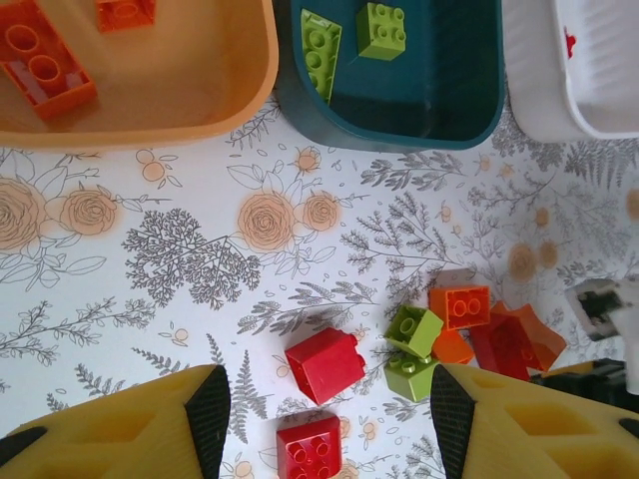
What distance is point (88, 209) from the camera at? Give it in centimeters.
About 22.1 centimeters.
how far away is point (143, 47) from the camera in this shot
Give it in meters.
Roughly 0.233 meters.
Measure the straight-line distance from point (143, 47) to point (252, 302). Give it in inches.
The distance is about 6.8 inches.
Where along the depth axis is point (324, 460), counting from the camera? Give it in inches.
10.2 inches, roughly.
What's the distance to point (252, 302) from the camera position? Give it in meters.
Looks like 0.261 meters.
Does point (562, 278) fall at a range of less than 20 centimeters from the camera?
No.
